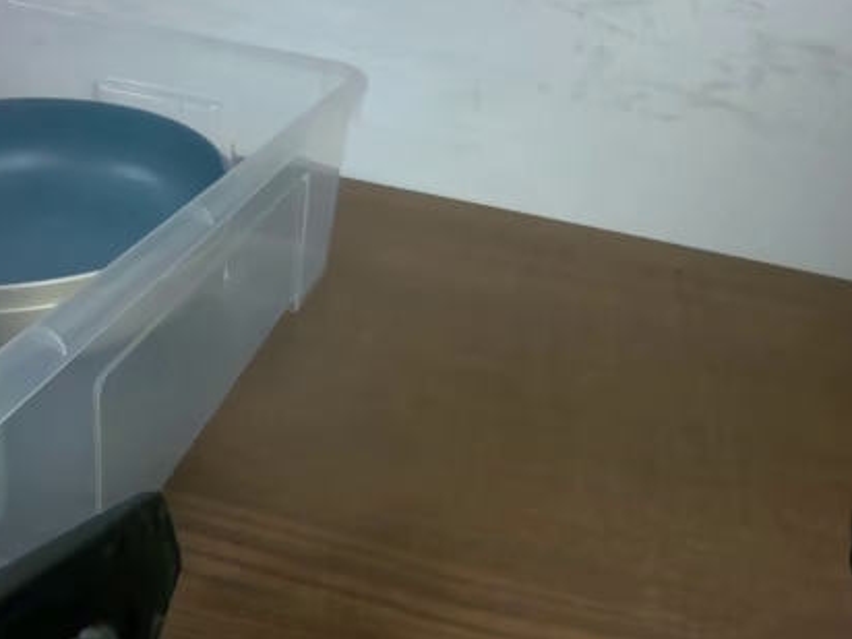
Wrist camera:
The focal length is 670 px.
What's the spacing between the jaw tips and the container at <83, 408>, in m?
approx. 0.167 meters
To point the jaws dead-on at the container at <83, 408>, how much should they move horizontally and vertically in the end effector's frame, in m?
left by 0.128 meters, down by 0.048 meters
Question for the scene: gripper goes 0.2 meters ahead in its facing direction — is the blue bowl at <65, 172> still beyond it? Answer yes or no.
yes
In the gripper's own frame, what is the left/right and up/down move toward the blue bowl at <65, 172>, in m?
left by 0.282 meters, down by 0.042 meters
